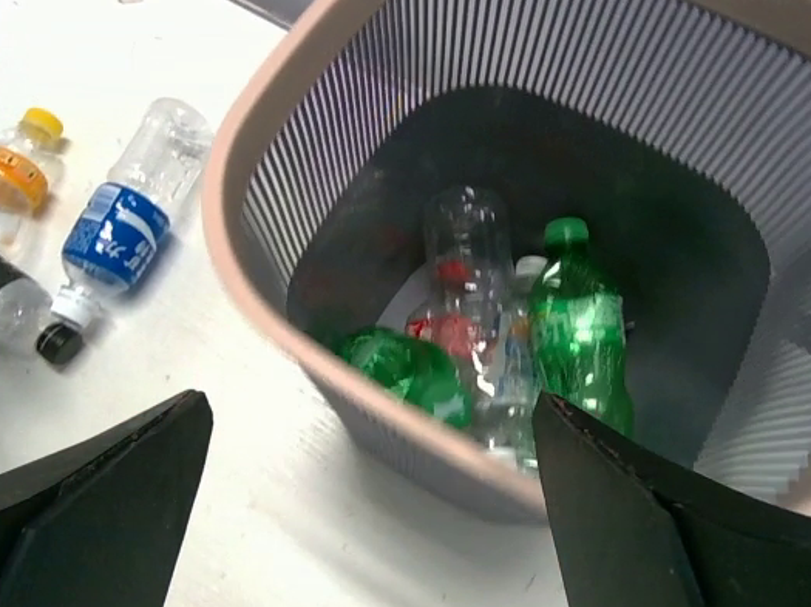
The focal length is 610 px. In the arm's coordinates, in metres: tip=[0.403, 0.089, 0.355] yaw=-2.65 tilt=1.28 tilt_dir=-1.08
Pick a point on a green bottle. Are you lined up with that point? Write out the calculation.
Green bottle: at (576, 306)
Spot straight below the gripper: (382, 532)
Offset right in the image: about 0.125 m
Offset up in the image: about 0.129 m
Image right, in the arm's axes = (cos(yaw), sin(yaw)) = (cos(-2.65), sin(-2.65)) = (-0.882, -0.472)
Image up, in the arm's axes = (-sin(yaw), cos(yaw)) = (0.472, -0.882)
Move = offset right * image right + offset up * image up = 0.125 * (-0.882, -0.472) + 0.129 * (0.472, -0.882) = (-0.049, -0.173) m
Target = tip + move = (0.403, 0.089) + (-0.049, -0.173) = (0.354, -0.084) m
Length of the move = sqrt((-0.049)^2 + (-0.173)^2) = 0.180 m
Lined up (within 0.02 m)? 0.180 >= 0.02, so no
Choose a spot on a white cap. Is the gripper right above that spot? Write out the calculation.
White cap: at (76, 306)
Spot straight below the gripper: (382, 532)
Offset right in the image: about -0.245 m
Offset up in the image: about 0.163 m
Image right, in the arm's axes = (cos(yaw), sin(yaw)) = (cos(-2.65), sin(-2.65)) = (-0.882, -0.472)
Image up, in the arm's axes = (-sin(yaw), cos(yaw)) = (0.472, -0.882)
Move = offset right * image right + offset up * image up = -0.245 * (-0.882, -0.472) + 0.163 * (0.472, -0.882) = (0.293, -0.028) m
Target = tip + move = (0.403, 0.089) + (0.293, -0.028) = (0.696, 0.061) m
Length of the move = sqrt(0.293^2 + (-0.028)^2) = 0.294 m
Lined up (within 0.02 m)? 0.294 >= 0.02, so no
